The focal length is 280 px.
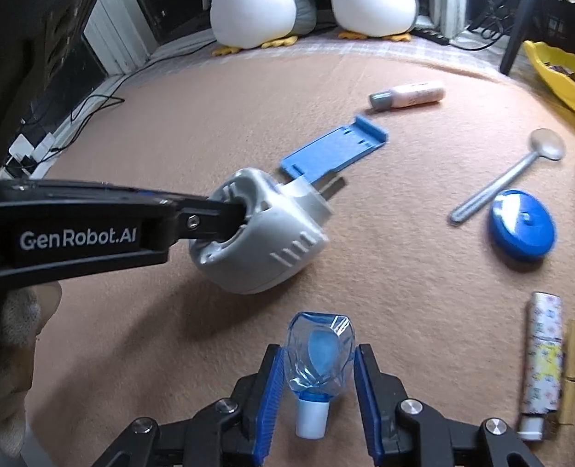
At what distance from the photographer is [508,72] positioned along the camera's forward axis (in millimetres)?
240

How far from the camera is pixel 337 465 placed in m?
0.099

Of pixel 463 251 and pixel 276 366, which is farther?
pixel 463 251

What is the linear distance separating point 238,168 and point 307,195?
10.4 cm

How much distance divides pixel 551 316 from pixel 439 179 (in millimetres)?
115

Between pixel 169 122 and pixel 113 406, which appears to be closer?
pixel 113 406

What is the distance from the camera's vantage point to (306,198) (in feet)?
0.448

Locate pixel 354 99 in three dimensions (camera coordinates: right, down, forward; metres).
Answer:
(0.059, -0.129, 0.243)

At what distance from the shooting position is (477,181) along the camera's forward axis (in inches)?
6.49

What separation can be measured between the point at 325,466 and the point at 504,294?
0.438 feet

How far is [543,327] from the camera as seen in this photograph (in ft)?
0.314

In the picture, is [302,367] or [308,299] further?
[308,299]

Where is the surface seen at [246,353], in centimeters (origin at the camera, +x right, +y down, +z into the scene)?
(-2.3, 6.3, 14.1)

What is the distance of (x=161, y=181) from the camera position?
0.800ft

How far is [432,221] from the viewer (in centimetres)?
15.7

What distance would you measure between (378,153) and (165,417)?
22.6 centimetres

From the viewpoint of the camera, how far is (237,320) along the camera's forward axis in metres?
0.153

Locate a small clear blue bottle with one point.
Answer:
(319,361)
